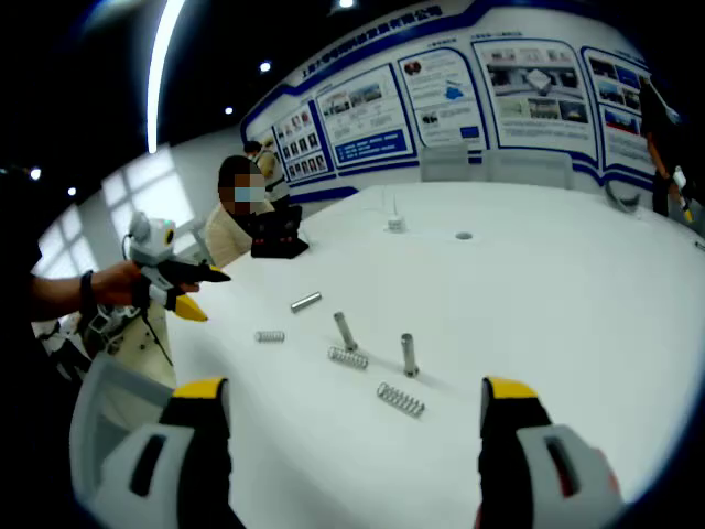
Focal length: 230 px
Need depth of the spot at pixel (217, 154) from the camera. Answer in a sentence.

The distance between the lens and the spot at pixel (217, 154) is 3566 mm.

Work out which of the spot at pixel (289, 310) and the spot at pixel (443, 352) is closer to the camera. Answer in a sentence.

Of the spot at pixel (289, 310) and the spot at pixel (443, 352), the one in front from the camera's view is the spot at pixel (443, 352).

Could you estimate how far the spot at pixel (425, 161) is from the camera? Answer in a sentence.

From where the picture was taken, the spot at pixel (425, 161) is about 1799 mm away.

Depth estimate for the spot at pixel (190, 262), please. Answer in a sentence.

The spot at pixel (190, 262) sits 323 mm from the camera.

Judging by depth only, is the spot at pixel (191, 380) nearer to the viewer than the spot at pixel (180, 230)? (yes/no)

Yes

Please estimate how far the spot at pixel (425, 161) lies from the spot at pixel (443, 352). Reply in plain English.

Straight-line distance, the spot at pixel (425, 161) to the spot at pixel (443, 352): 1958 mm.

